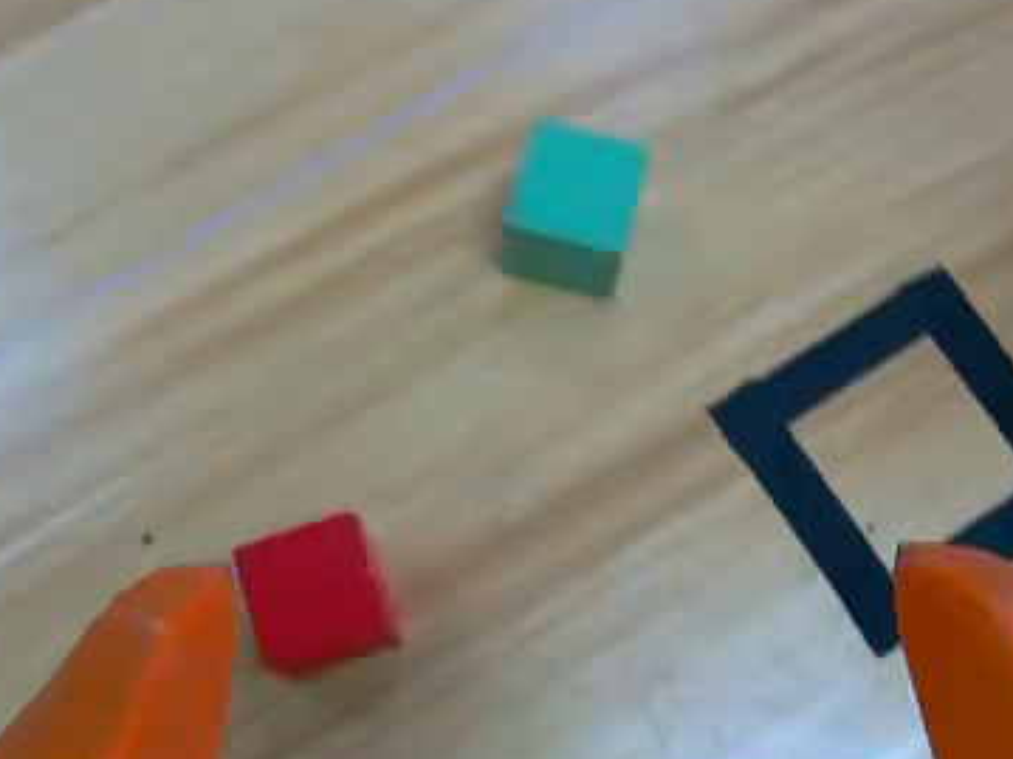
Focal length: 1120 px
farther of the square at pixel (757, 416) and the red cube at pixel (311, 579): the square
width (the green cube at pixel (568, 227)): 4.0cm
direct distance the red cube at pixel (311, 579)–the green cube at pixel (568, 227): 14.0cm
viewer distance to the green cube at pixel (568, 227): 35.9cm
